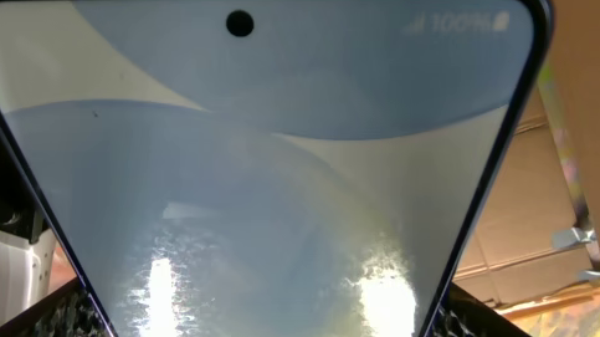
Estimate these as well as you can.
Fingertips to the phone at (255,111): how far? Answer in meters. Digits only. 0.055
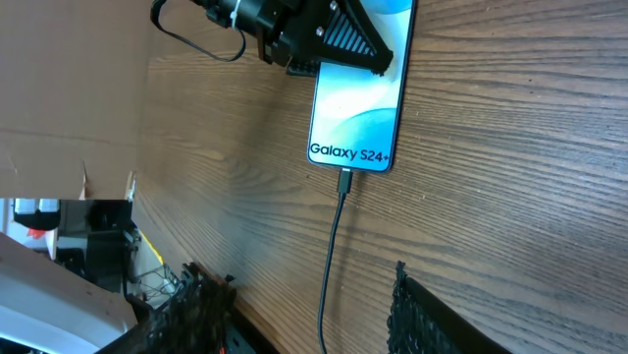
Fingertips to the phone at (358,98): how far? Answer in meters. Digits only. 0.227
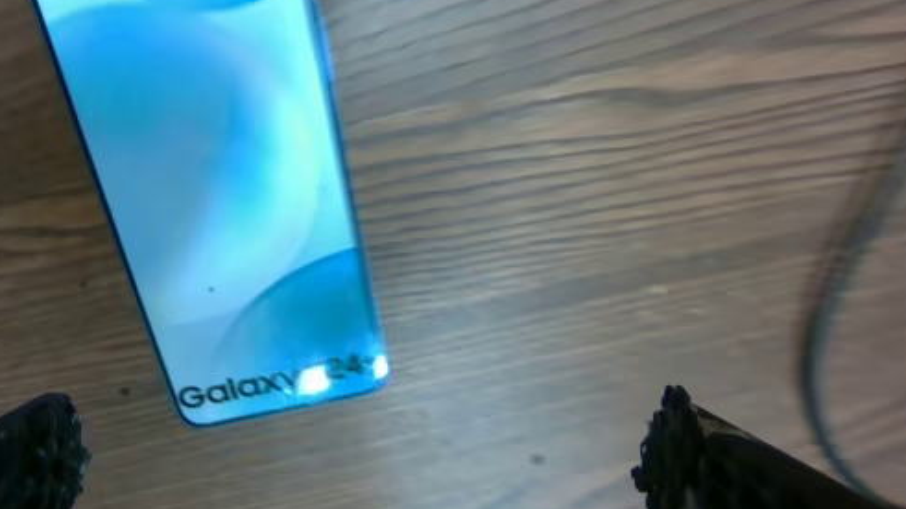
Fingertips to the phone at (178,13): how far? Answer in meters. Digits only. 0.124
